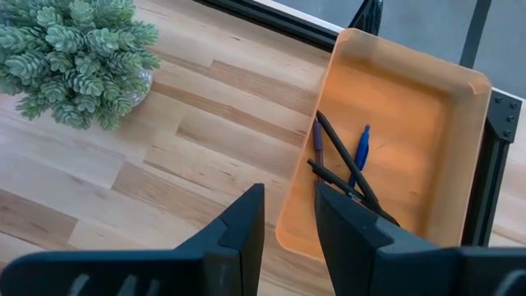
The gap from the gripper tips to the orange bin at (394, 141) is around 0.294 m.
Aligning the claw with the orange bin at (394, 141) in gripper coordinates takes 0.157 m to the right and 0.059 m down.
